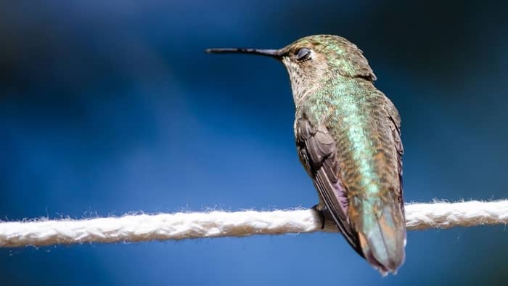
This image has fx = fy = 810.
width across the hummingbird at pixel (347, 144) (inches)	1.0
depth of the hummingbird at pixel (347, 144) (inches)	7.4
